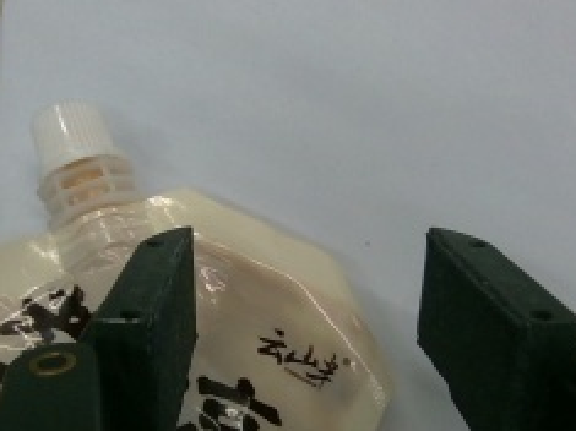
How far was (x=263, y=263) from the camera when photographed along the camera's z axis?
125 mm

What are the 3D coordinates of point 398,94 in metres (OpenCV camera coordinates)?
(0.032, -0.035, 0.157)

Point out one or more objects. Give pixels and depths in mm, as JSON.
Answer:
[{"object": "white cap", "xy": [74, 138], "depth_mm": 139}]

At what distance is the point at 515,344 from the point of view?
0.232ft

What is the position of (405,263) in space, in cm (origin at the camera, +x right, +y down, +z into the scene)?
(2.8, 1.2, 13.0)

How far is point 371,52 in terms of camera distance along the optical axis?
164 mm

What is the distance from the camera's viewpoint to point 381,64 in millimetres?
162

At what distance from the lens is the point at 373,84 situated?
6.22 inches

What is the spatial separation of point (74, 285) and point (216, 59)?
80 millimetres

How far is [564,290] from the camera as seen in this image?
0.427 feet

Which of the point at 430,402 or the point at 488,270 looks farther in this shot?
the point at 430,402

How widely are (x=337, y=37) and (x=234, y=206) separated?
68mm

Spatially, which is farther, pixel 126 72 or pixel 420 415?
pixel 126 72

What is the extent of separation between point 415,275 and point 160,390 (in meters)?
0.076

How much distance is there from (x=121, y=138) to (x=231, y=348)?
69 mm

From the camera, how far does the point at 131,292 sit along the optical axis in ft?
0.247

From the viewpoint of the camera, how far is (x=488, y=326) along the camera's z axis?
77mm

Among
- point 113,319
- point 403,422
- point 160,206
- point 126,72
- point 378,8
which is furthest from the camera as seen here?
point 378,8
